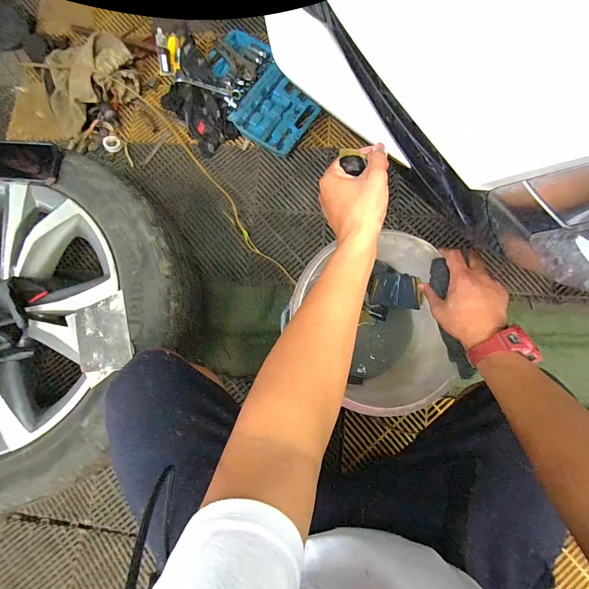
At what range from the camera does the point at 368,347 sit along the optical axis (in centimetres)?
67.4

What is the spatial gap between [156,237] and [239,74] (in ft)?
1.920

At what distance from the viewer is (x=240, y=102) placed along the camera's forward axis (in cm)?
85.8

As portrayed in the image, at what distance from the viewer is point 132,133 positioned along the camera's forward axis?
90.2 centimetres

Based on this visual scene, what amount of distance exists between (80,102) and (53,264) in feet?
1.700

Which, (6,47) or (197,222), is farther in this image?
(6,47)

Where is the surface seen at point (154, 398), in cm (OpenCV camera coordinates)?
(-18.7, 13.8, 40.3)

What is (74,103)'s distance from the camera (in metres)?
0.835

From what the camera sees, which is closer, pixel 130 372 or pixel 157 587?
pixel 157 587

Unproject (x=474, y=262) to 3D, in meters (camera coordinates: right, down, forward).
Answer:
(0.274, -0.048, 0.459)

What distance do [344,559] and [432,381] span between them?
0.969 ft

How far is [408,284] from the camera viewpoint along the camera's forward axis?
24.30 inches

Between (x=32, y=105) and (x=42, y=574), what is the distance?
1.284 metres

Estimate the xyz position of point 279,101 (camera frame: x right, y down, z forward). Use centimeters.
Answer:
(-4.4, -55.5, 87.1)

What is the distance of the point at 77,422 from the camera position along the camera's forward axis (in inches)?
20.71

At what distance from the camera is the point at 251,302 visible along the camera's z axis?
81.4 centimetres

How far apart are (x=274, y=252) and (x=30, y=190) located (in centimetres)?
53.3

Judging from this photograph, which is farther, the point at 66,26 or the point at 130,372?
the point at 66,26

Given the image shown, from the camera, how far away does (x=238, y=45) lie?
91.0 cm

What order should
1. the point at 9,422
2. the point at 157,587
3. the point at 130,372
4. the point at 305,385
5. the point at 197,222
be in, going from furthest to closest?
the point at 197,222 > the point at 9,422 > the point at 130,372 > the point at 305,385 > the point at 157,587

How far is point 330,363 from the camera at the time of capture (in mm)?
292

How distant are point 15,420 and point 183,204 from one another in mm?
593

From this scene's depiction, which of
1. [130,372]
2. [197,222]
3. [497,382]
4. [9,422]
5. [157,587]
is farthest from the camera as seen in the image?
[197,222]
